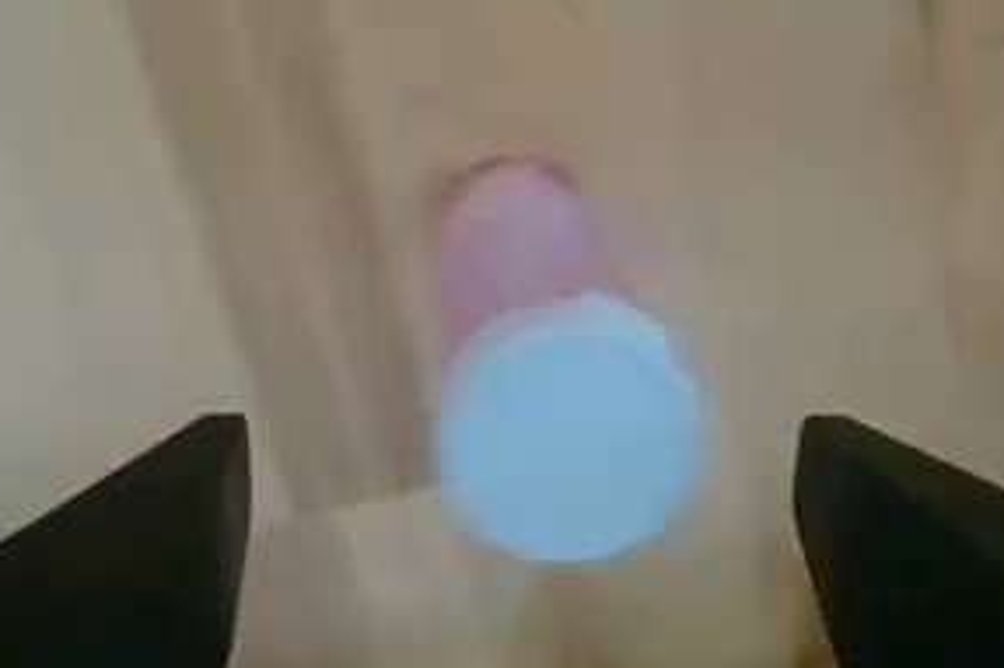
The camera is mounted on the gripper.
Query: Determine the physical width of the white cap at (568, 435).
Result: 2.5 centimetres
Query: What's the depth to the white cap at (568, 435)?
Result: 11.0 centimetres
